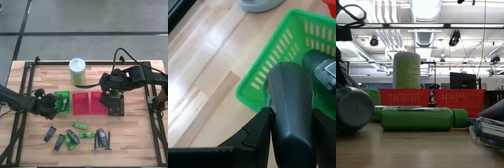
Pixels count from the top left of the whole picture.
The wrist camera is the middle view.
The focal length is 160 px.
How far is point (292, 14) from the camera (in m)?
0.165
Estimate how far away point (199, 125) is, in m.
0.229
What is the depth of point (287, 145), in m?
0.083
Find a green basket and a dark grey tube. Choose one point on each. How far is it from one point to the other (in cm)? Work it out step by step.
Green basket: pixel (258, 78), depth ≈ 17.0 cm
Dark grey tube: pixel (289, 103), depth ≈ 9.4 cm
Difference in the image plane ≈ 3.2 cm
Depth difference = 17.0 − 9.4 = 7.6 cm
Straight-line distance = √(difference in the image plane² + depth difference²) = √(3.2² + 7.6²) = 8.2 cm
